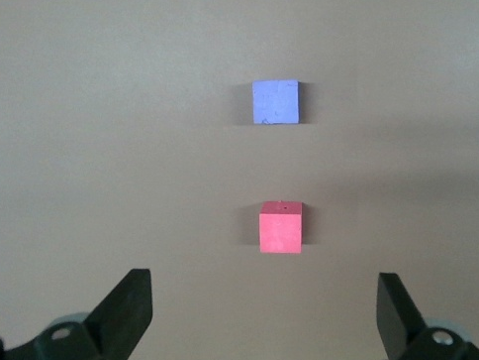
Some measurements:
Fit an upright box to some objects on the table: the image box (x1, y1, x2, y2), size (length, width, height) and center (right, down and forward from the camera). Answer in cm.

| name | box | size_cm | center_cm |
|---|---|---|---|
| pink cube | [259, 201, 303, 253] | [6.7, 6.1, 5.7] | [6.5, 6.7, 58.6] |

